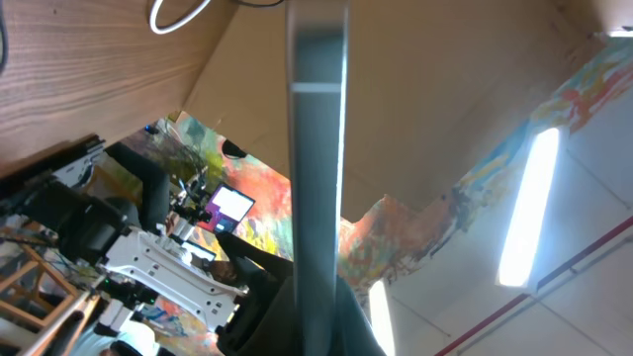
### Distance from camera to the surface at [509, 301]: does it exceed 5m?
No.

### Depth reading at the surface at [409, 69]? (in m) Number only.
0.81

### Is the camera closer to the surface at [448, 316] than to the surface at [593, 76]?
No.

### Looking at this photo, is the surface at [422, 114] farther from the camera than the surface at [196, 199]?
No.

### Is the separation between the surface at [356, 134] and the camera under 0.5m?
No.

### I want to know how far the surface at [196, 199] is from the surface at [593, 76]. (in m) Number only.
2.74

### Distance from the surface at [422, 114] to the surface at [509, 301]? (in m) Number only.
1.92

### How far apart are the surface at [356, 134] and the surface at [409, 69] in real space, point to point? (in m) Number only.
0.21

